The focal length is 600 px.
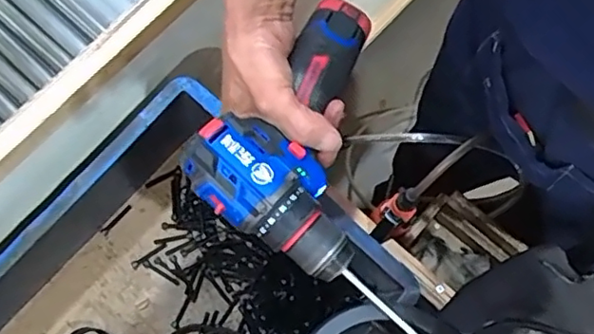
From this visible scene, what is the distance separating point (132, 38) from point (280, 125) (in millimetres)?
221

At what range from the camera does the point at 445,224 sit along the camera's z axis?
2.689 ft

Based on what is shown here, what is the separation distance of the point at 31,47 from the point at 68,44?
0.182 ft

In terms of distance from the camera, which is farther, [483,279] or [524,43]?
[483,279]

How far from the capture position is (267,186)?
40.8 centimetres

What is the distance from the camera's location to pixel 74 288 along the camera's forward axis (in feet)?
2.434

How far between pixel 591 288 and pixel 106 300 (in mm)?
543

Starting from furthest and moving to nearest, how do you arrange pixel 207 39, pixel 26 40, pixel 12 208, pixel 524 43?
pixel 26 40, pixel 207 39, pixel 12 208, pixel 524 43

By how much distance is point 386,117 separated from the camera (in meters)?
1.411

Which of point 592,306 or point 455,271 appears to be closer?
point 592,306

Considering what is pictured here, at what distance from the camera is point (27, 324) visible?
0.729 meters

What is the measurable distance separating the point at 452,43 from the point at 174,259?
0.425 meters

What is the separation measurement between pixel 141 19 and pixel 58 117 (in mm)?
122

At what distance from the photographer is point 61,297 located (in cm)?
73.9

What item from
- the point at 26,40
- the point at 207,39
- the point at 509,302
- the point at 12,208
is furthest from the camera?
the point at 26,40

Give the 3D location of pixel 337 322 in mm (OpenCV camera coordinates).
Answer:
(30, 114, 435)

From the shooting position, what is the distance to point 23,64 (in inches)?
34.90

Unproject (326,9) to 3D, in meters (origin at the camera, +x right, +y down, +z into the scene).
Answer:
(0.023, -0.127, 0.482)

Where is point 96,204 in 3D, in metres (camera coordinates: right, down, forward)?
(-0.245, 0.046, 0.717)

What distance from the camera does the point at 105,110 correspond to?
672mm

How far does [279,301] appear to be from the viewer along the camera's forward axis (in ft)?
2.475

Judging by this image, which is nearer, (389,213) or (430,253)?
(389,213)

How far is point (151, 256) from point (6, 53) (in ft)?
1.336
